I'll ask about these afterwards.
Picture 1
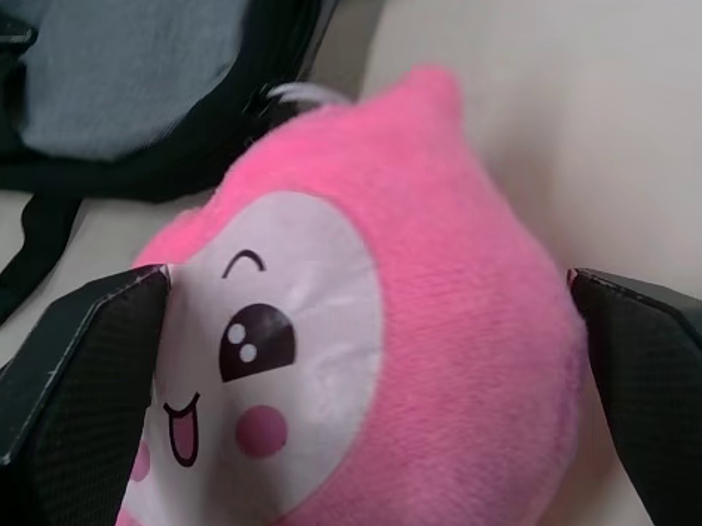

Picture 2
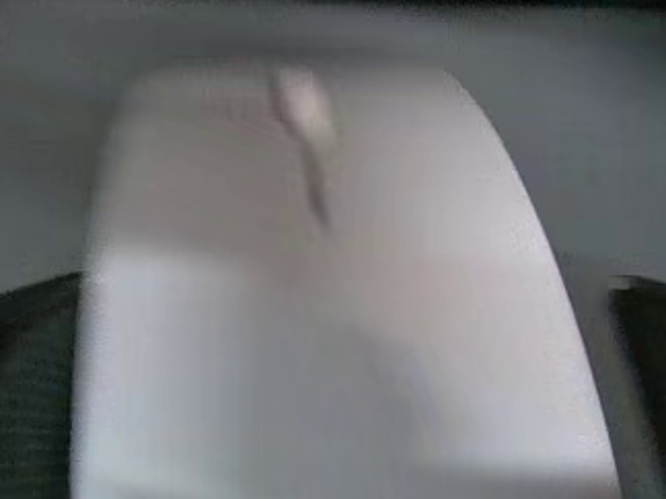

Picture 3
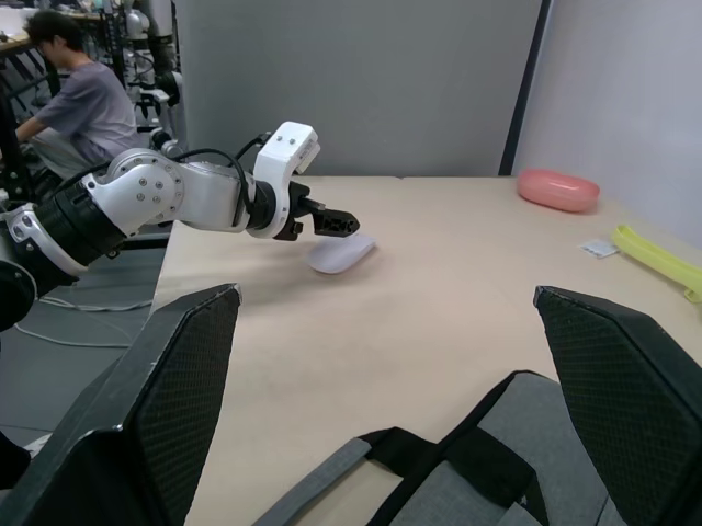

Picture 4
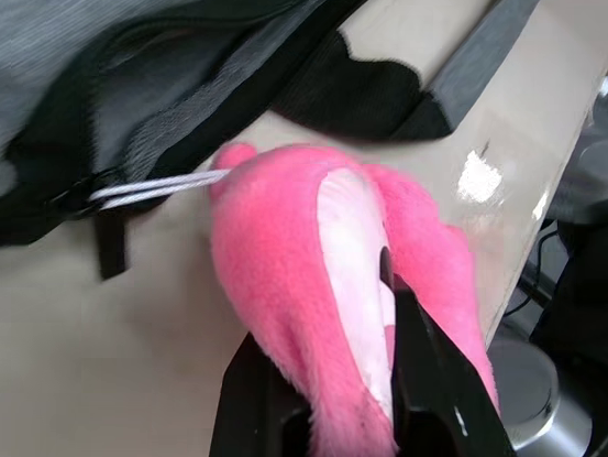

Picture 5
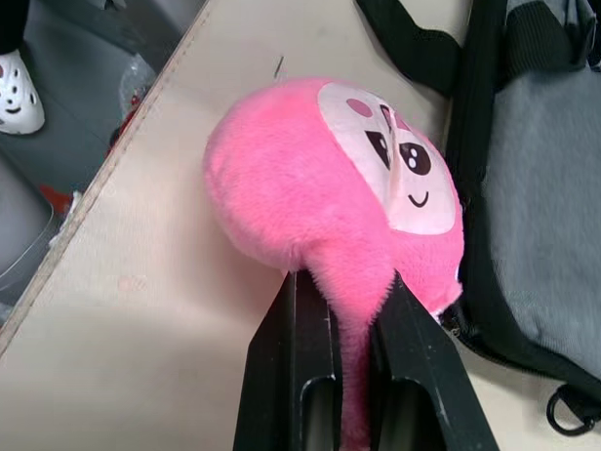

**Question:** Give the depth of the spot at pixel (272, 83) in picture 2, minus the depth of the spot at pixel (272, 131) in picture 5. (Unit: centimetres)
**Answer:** 2.1

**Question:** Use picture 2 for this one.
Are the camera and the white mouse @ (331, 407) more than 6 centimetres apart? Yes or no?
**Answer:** Yes.

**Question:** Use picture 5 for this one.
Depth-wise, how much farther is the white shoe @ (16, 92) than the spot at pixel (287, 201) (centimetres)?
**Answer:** 51.9

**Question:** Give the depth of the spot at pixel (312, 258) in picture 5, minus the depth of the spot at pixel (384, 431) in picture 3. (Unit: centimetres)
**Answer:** -23.7

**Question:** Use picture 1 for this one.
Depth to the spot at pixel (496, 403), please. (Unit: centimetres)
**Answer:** 7.8

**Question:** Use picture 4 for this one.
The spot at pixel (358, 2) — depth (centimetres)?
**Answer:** 18.1

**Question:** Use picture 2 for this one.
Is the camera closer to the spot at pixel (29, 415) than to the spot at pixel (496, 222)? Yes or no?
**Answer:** Yes.

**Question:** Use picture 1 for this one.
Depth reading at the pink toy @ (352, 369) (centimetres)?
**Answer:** 8.2

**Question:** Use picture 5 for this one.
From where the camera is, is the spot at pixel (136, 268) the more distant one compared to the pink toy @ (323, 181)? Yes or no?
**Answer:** Yes.

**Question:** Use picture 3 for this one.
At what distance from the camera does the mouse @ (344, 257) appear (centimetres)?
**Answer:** 51.9

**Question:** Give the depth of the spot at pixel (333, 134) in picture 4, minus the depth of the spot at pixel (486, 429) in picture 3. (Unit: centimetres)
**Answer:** -13.0

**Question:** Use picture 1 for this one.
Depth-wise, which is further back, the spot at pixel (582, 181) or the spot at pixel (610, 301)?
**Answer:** spot at pixel (582, 181)

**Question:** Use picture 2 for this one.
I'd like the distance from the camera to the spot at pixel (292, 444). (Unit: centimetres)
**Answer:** 7.8

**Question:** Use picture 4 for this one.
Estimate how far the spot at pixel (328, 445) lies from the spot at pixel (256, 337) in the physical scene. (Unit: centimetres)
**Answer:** 1.7

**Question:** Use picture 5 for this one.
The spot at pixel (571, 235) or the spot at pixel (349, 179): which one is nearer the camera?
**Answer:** spot at pixel (349, 179)

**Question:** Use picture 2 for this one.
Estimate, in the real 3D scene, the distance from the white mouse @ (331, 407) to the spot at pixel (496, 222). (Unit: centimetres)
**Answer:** 3.3

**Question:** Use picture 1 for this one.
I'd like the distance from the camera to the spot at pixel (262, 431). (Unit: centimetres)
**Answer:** 8.4

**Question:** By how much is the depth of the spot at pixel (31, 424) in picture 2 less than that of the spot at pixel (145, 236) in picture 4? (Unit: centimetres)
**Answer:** 4.8

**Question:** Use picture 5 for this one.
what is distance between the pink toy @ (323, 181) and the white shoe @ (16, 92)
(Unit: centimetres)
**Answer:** 71.4

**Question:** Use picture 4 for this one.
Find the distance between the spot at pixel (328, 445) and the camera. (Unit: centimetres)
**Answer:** 5.6

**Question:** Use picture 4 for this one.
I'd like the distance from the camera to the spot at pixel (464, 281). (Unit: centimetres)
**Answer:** 10.2

